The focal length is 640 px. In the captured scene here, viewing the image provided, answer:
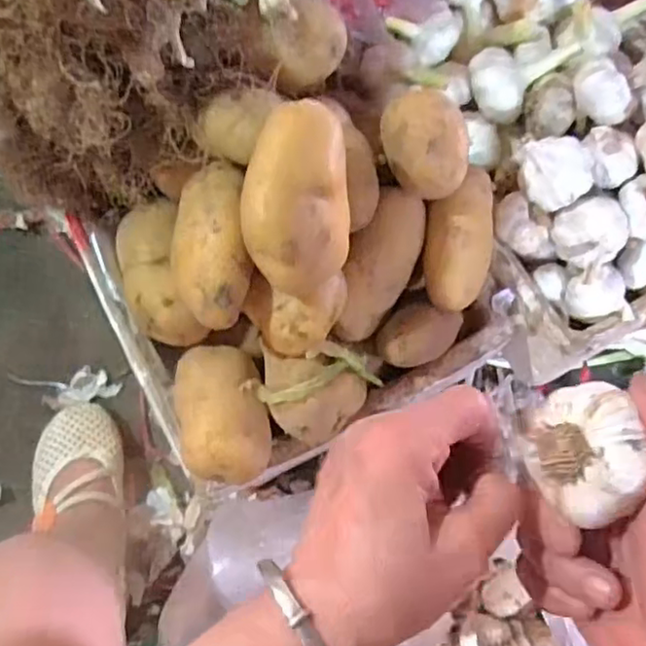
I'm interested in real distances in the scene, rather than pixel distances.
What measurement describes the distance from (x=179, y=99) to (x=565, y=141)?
0.314m

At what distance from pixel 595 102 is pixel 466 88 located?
0.384 ft

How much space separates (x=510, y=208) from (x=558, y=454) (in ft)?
1.090

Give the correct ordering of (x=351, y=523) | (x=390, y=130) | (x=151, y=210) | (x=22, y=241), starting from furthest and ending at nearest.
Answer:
(x=22, y=241)
(x=151, y=210)
(x=390, y=130)
(x=351, y=523)

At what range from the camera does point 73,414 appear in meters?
0.738

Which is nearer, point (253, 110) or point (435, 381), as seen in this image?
point (253, 110)

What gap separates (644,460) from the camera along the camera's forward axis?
253 millimetres

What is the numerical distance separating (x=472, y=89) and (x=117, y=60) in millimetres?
318

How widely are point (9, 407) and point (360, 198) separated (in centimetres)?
52.4

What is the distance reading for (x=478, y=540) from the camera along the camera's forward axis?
0.816 ft

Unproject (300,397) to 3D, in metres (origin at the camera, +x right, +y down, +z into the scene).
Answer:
(-0.017, 0.056, 0.476)

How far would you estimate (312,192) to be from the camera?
1.343 ft

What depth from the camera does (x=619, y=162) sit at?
0.545m

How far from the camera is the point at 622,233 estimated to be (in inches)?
21.36

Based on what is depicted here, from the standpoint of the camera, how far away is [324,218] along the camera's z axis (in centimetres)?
41.9

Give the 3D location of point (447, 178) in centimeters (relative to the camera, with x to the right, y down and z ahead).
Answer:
(9.2, -10.7, 47.2)

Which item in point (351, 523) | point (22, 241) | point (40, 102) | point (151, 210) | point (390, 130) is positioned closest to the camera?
point (351, 523)

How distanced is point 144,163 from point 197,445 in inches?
9.02

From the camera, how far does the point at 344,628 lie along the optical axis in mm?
234

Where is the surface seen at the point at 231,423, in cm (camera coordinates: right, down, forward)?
(-6.8, 7.4, 46.9)

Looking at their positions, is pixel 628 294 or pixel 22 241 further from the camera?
pixel 22 241

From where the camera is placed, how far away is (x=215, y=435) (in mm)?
464

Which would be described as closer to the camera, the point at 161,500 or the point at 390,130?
the point at 390,130
